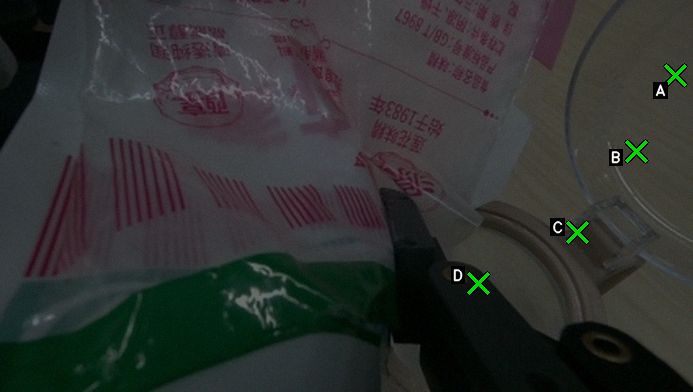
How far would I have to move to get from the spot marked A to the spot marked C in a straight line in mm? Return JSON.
{"estimate_mm": 254}
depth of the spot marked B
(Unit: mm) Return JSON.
{"estimate_mm": 241}
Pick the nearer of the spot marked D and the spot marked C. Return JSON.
{"estimate": "spot marked D"}
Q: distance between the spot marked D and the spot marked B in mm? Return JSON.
{"estimate_mm": 248}
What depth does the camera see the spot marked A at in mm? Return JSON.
{"estimate_mm": 272}
